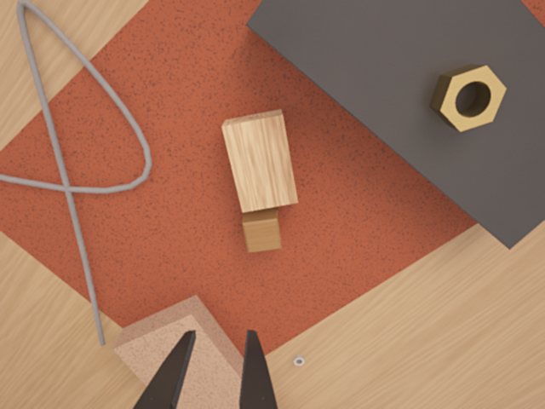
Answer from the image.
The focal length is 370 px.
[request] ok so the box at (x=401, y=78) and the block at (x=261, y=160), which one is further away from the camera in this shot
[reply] The block.
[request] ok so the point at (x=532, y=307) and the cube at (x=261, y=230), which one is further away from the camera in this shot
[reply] The point at (x=532, y=307).
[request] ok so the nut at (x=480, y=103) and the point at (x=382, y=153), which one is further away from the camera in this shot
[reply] The point at (x=382, y=153).
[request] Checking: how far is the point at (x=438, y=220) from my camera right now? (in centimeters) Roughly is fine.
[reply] 31 cm.
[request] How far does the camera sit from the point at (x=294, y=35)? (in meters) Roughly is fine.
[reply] 0.21 m.
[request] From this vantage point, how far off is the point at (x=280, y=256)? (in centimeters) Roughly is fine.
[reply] 32 cm.
